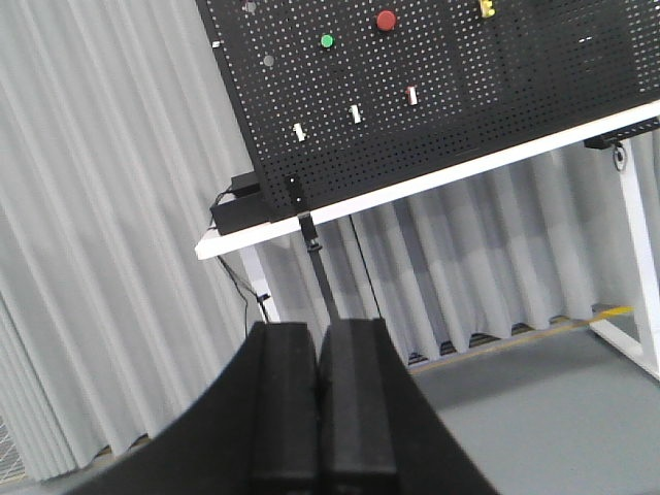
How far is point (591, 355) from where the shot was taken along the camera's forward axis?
1.72 meters

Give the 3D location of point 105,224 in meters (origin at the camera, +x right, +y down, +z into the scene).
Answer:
(-0.757, -0.004, 1.821)

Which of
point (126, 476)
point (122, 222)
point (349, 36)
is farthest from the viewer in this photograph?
point (122, 222)

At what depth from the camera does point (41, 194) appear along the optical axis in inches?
72.53

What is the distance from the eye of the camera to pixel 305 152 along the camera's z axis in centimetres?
111.3

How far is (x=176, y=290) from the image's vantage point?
1890mm

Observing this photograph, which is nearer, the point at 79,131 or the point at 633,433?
the point at 633,433

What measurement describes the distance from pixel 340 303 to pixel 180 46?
1.06 m

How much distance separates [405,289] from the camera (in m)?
1.89

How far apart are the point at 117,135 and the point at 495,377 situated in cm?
155.1

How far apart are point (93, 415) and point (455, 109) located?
1788mm

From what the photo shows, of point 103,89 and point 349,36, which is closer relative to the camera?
point 349,36

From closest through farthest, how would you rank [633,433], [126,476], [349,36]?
1. [126,476]
2. [349,36]
3. [633,433]

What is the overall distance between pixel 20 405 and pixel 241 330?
87.1 centimetres

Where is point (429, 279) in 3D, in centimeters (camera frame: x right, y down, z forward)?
(41.6, 20.5, 191.1)

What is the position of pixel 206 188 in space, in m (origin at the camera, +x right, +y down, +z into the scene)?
(-0.408, -0.135, 1.861)

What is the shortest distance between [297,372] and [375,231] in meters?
1.76

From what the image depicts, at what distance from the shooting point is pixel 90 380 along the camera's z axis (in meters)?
1.93

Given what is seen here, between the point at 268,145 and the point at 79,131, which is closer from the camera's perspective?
the point at 268,145

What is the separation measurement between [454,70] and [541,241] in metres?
1.03

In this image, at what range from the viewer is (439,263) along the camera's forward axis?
1.86 meters

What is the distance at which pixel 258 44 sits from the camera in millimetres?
1066

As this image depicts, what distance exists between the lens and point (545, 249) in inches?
74.45
